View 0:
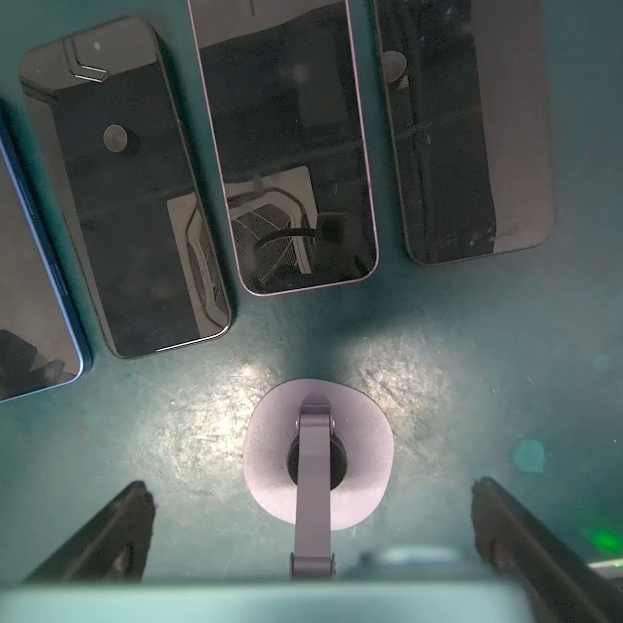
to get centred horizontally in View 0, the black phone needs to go left.
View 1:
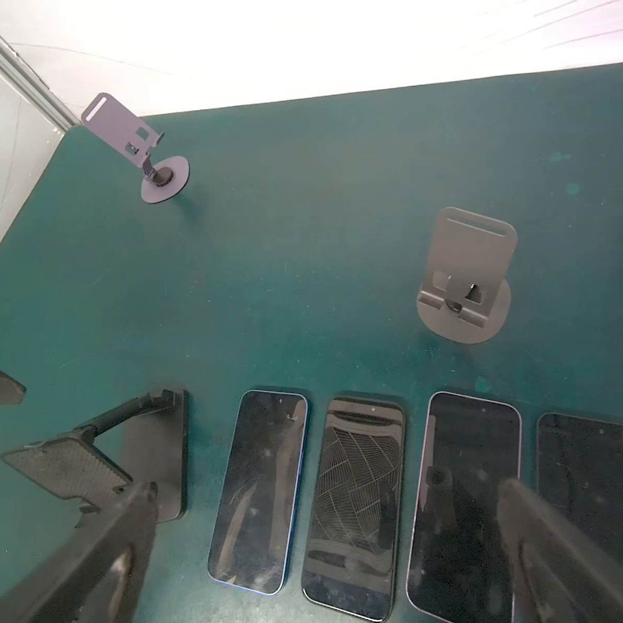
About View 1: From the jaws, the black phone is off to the right as seen in the photo.
